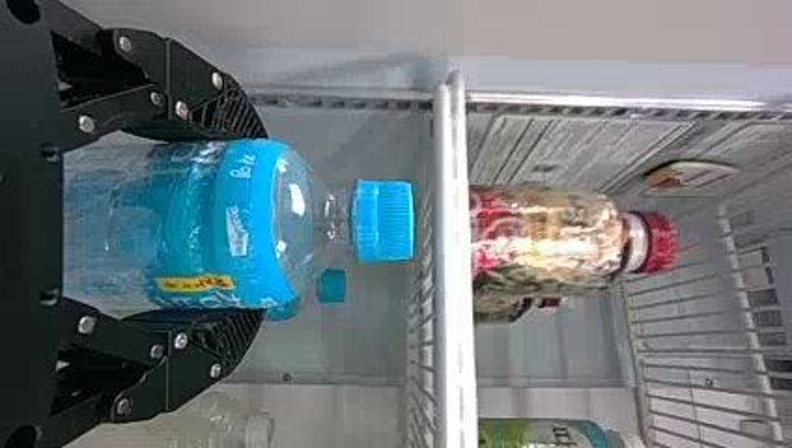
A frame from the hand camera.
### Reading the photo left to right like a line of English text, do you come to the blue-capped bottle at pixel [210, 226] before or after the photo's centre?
before

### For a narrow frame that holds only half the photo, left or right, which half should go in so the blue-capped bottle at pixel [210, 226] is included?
left

